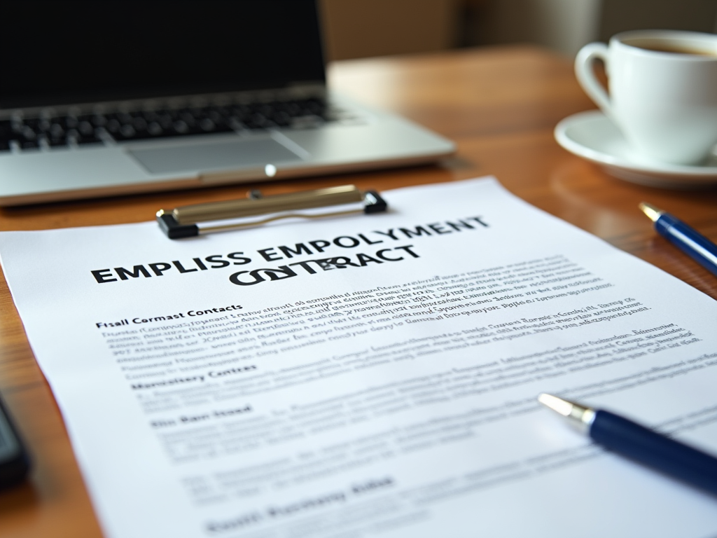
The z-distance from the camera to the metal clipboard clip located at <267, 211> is 59.0 cm.
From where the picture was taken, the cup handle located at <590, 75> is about 68.7 cm away.
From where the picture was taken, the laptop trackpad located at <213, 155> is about 65.3 cm away.
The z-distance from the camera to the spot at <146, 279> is 52.2 cm.
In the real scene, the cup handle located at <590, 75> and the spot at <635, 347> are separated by 25.9 cm, point to point.
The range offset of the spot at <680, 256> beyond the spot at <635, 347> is 8.5 cm.
